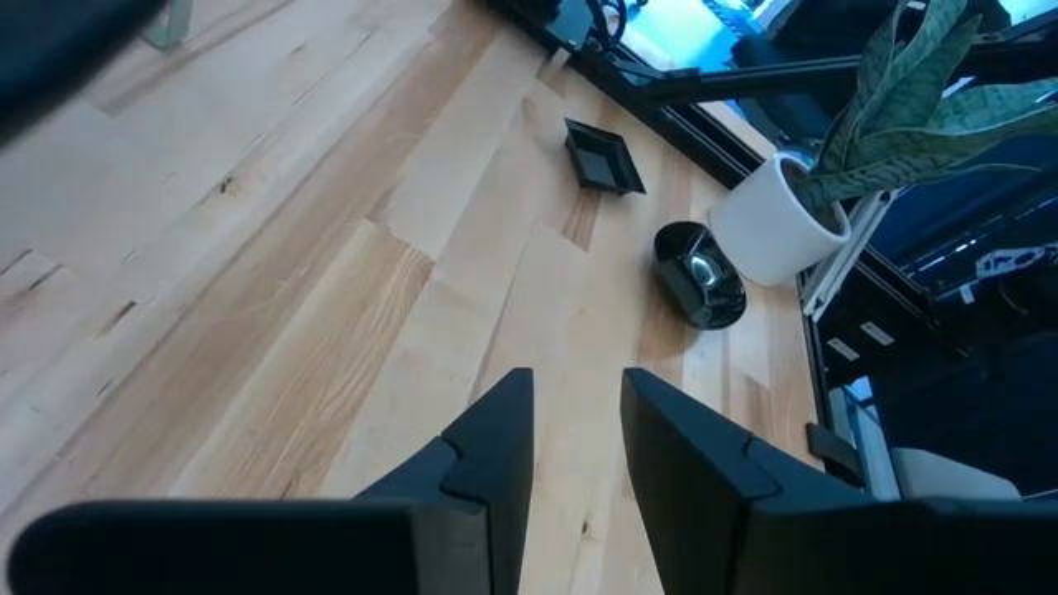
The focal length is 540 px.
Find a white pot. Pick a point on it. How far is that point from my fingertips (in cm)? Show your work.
Where the fingertips would meet: at (582, 397), depth ≈ 11.0 cm
White pot: at (772, 240), depth ≈ 44.6 cm
Forward = object depth − fingertip depth = 44.6 − 11.0 = 33.6 cm
Right of the fingertips ≈ 19.1 cm
Down from the fingertips ≈ -7.1 cm
Total distance = √(forward² + right² + down²) = √(33.6² + 19.1² + (-7.1)²) = 39.3 cm
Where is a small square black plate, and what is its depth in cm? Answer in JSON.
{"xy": [600, 156], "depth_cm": 43.5}
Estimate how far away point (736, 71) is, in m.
0.479
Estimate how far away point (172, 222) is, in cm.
22.4
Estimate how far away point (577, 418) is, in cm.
28.9
